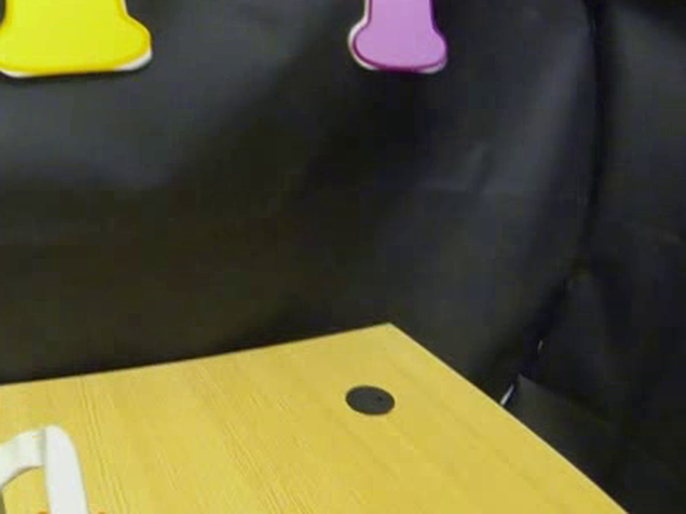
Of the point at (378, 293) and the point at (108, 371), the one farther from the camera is the point at (378, 293).
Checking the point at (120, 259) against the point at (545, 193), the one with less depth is the point at (120, 259).
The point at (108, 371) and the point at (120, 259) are 148 millimetres apart.
